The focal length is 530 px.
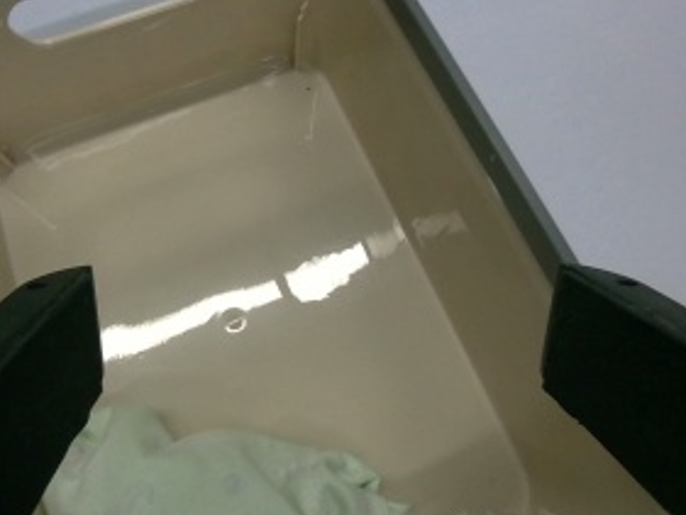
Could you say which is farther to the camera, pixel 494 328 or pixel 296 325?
pixel 296 325

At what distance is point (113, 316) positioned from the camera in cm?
22.5

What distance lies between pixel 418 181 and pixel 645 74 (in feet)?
0.558

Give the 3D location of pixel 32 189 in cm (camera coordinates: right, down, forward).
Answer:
(-14.7, -3.2, 23.5)

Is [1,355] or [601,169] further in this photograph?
[601,169]

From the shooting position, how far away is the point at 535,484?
0.223 m

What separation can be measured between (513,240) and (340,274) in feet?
0.286

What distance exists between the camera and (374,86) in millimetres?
228

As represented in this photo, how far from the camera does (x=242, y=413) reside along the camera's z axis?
8.68 inches

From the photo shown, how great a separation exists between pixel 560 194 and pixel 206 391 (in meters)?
0.197

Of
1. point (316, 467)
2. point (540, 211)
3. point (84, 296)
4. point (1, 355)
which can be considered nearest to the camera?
point (1, 355)

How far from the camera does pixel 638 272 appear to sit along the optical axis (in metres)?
0.269

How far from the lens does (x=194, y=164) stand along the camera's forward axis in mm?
251

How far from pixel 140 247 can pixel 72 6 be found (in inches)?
6.64

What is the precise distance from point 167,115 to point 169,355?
11.9 cm

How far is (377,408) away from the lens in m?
0.229

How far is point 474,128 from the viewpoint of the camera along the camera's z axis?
0.178 metres

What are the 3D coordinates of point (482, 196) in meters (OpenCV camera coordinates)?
(0.046, -0.021, 0.185)

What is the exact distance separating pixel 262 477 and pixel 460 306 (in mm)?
106

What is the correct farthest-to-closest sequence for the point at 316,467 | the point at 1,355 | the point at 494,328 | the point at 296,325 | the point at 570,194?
1. the point at 570,194
2. the point at 296,325
3. the point at 494,328
4. the point at 316,467
5. the point at 1,355

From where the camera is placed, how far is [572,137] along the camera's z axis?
0.289 metres

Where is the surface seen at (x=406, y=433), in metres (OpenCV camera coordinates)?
(0.026, 0.074, 0.227)

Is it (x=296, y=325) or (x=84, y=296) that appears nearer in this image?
(x=84, y=296)
